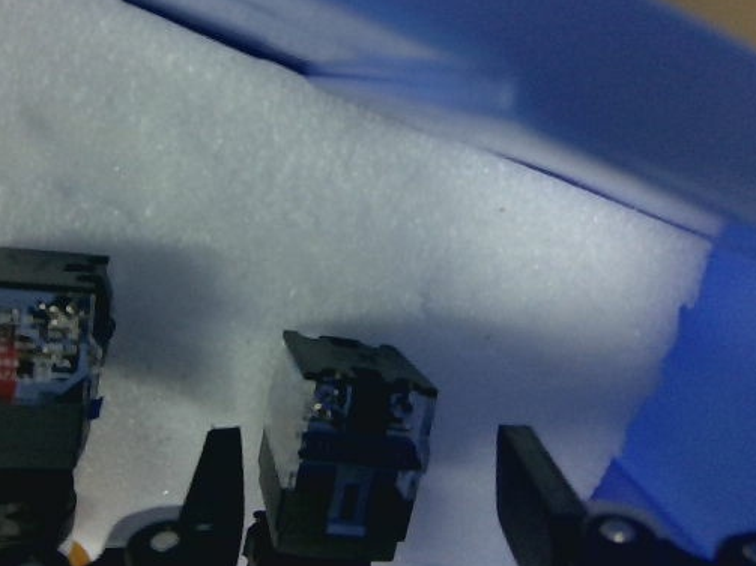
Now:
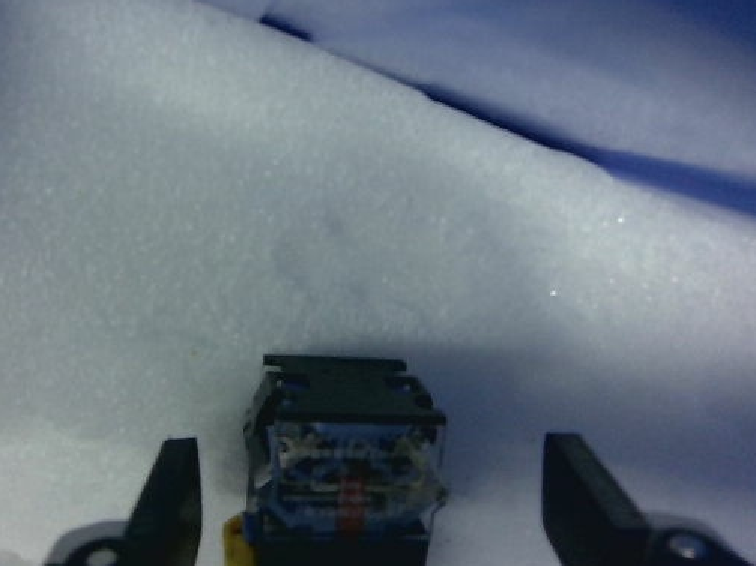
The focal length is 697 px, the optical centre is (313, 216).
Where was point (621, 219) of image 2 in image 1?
[327, 128]
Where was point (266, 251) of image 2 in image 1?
out of view
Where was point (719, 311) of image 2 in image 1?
[430, 220]
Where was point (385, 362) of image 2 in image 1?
[88, 256]
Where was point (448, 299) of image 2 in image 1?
[154, 198]
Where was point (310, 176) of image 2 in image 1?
[5, 70]
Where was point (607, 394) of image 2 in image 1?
[323, 298]
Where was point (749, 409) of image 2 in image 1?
[469, 319]
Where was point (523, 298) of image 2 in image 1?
[230, 199]
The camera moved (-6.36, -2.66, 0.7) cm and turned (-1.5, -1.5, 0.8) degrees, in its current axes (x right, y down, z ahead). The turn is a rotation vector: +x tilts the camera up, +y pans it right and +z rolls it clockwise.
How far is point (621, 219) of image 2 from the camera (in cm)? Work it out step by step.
In image 1: (327, 128)
Lens distortion: small
With the camera's turn undone = (327, 128) rotated by (1.5, 1.5, -0.8) degrees = (344, 109)
Parallax in x = 344 − 621 = -277 px
Pixels from centre = 344 − 313 = 31 px
Depth = (focal length × move right − pixels from centre × move ahead) / parallax = (697 × (-6.36) − 31 × 0.7) / (-277) = (-4432.92 − 21.7) / (-277) = -4454.62 / (-277) = 16.1 cm
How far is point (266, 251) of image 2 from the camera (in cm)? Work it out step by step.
In image 1: out of view, so can't triangulate
Depth by eye ≈ 14.9 cm
